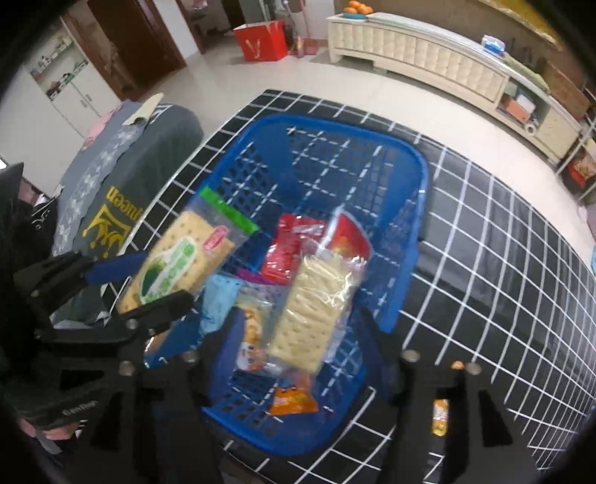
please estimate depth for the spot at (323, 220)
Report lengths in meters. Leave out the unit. 0.29
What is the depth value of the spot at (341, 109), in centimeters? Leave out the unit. 36
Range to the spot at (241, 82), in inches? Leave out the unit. 49
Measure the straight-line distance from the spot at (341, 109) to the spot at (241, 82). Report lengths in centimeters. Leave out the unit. 140
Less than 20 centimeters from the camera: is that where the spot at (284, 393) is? yep
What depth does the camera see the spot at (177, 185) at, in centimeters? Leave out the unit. 36
